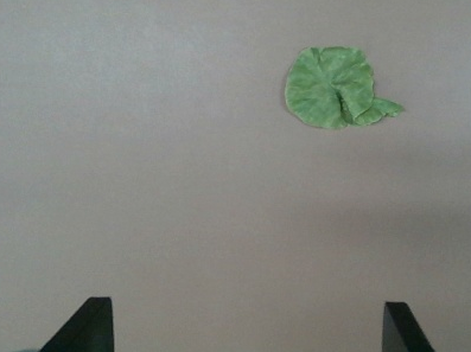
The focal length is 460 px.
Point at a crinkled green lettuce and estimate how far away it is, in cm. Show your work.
Position in the image: (336, 87)
Opposite edges: (341, 46), (345, 126)
Apparent size = √((345 - 341)² + (126 - 46)²) = 80 px
Real size ≈ 10.3 cm
Distance = focal length · real size / apparent size = 460 · 10.3 / 80 = 59.2 cm
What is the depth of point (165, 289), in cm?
62.3
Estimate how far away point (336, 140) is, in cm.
60.1
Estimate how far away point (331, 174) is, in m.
0.606
